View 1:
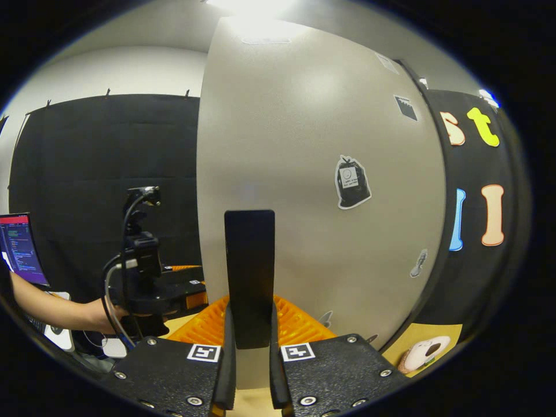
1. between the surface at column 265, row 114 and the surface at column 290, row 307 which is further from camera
The surface at column 265, row 114.
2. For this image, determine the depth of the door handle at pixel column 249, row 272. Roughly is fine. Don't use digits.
Eleven centimetres.
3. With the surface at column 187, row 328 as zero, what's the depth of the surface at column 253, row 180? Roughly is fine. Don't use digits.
Seven centimetres.
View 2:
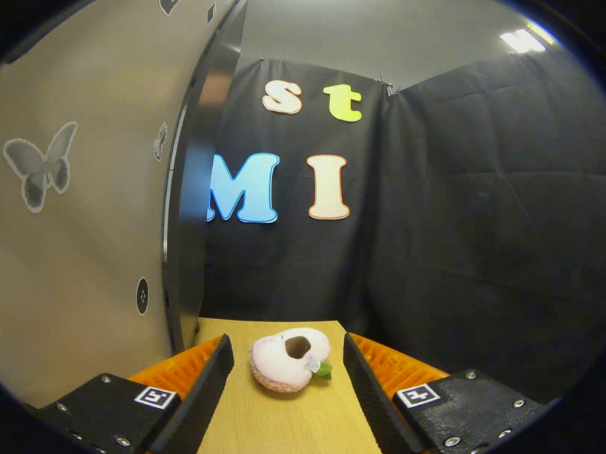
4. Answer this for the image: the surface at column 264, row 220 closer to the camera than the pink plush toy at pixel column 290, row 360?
No.
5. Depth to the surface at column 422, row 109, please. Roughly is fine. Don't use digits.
Eighty-five centimetres.
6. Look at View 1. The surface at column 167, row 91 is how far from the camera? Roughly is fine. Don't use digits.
Seventy-seven centimetres.
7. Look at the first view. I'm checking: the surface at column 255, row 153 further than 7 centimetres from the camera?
Yes.
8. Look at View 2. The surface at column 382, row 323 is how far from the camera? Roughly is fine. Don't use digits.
Eighty-three centimetres.
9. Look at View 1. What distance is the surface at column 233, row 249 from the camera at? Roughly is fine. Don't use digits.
Eleven centimetres.
